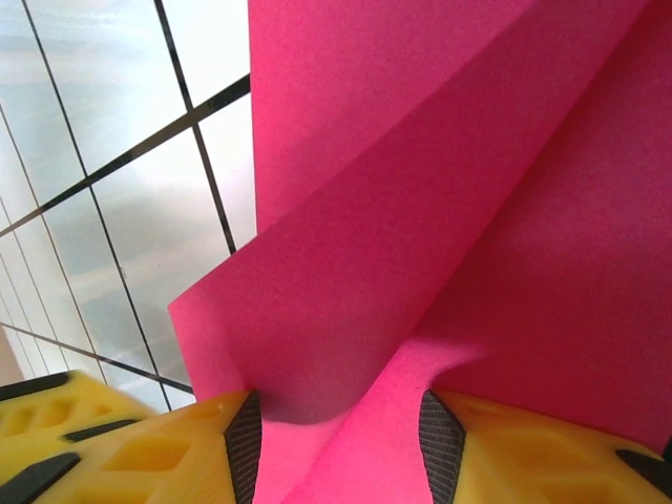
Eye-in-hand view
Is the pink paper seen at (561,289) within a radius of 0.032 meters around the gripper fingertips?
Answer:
no
